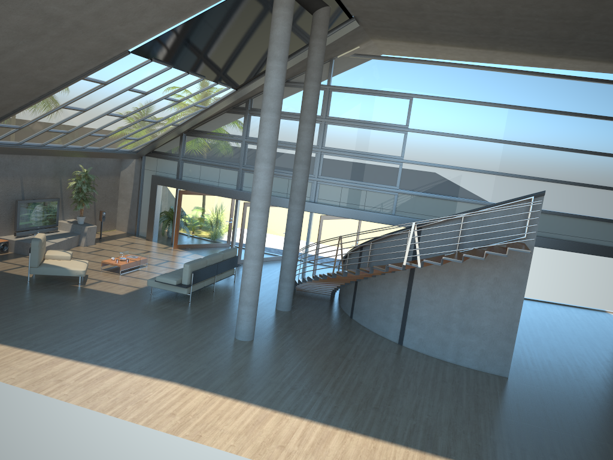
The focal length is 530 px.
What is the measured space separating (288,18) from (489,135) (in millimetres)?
7776

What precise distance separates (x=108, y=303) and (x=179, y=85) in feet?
18.2

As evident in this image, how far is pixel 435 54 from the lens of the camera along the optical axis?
52.1ft

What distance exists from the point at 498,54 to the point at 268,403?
1181 centimetres

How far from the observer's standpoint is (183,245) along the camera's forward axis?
17909 mm

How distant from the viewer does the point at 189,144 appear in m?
17.7

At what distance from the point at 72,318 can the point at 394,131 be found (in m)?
9.82

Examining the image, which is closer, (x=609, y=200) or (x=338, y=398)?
(x=338, y=398)

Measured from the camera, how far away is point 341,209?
15.7 meters

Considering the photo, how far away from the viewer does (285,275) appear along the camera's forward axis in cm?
1243

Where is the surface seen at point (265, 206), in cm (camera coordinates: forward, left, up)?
(998, 77, 44)

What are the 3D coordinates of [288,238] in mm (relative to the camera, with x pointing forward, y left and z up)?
(12319, 424, -201)

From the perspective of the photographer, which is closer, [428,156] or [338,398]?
[338,398]

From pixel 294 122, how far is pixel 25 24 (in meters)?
8.86

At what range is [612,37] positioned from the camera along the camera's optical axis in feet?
38.5

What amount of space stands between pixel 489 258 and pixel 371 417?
403 centimetres

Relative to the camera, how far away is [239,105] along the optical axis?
16.8 metres

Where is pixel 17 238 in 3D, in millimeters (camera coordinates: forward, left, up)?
(14787, 8062, -225)

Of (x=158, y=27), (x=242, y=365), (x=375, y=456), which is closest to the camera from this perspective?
(x=375, y=456)

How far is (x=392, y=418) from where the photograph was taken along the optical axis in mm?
8015

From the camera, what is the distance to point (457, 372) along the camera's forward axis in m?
10.2

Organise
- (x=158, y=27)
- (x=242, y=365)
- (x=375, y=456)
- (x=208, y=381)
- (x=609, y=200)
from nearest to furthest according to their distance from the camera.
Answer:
(x=375, y=456) → (x=208, y=381) → (x=242, y=365) → (x=158, y=27) → (x=609, y=200)
